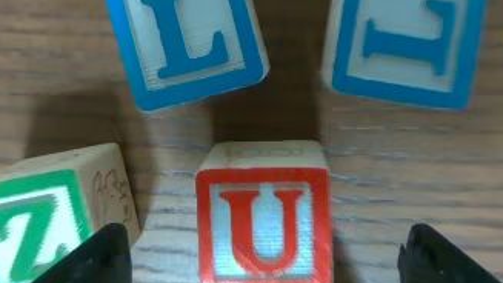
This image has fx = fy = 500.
Along the approach axis only, how far from the fingertips to the cube at (406, 5)? roughly 0.032 m
The cube at (406, 5) is the target. How far do I shift sideways and vertically to align? right: 0.032 m and up: 0.039 m
